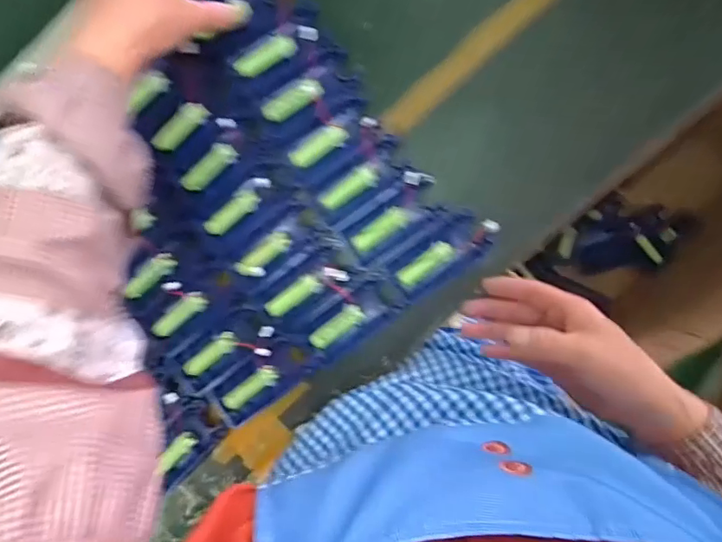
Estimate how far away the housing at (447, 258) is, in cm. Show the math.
Edges: (381, 294), (498, 223)
True size ≈ 11.4 cm
Size in the image = sqrt((498 - 381)^2 + (294 - 223)^2) = 137 px
Focal length ≈ 520 px
Depth = focal length * true size / size in the image = 520 * 11.4 / 137 = 43.3 cm
